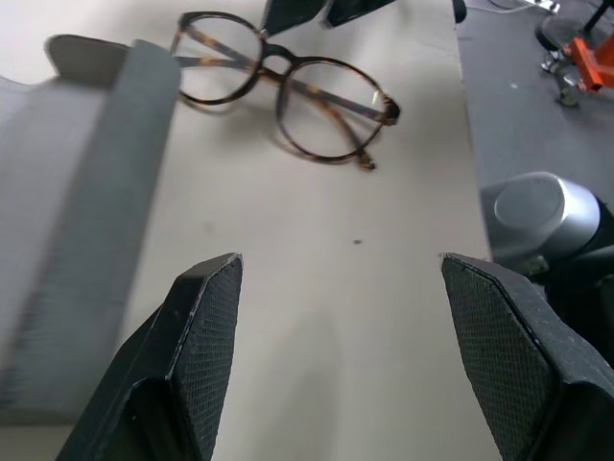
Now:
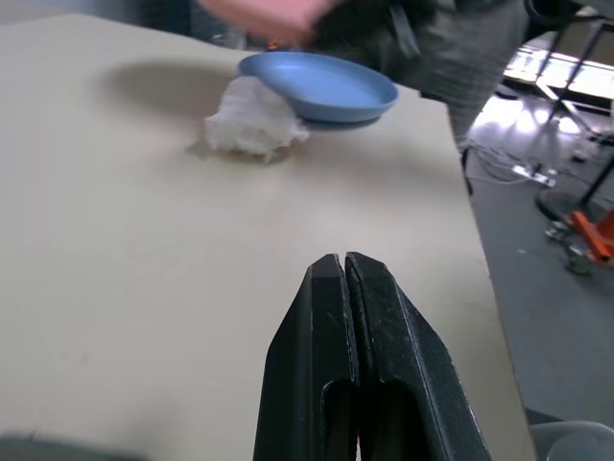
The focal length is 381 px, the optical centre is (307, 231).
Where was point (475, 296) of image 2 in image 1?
[440, 47]
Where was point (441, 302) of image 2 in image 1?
[408, 50]
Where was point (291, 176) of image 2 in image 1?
out of view
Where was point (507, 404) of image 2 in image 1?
[456, 117]
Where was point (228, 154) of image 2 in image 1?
out of view
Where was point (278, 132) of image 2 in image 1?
out of view
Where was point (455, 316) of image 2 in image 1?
[419, 60]
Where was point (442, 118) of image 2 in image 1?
out of view
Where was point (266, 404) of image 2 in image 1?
on the gripper
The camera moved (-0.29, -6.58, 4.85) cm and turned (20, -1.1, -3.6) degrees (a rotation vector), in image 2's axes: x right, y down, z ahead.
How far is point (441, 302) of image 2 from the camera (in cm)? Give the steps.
Match in image 1: (408, 50)
Lens distortion: small
Without the rotation = (408, 50) rotated by (-20, 1.1, 3.6) degrees = (413, 200)
Parallax in y = 200 - 302 = -102 px
Pixels from centre = 200 - 231 = -31 px
Depth = (focal length * move down - pixels from centre * move ahead) / parallax = (381 * (-6.58) - (-31) * 4.85) / (-102) = (-2506.98 - (-150.35)) / (-102) = -2356.63 / (-102) = 23.1 cm
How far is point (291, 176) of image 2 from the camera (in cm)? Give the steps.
Match in image 1: out of view, so can't triangulate
Depth by eye ≈ 30.9 cm
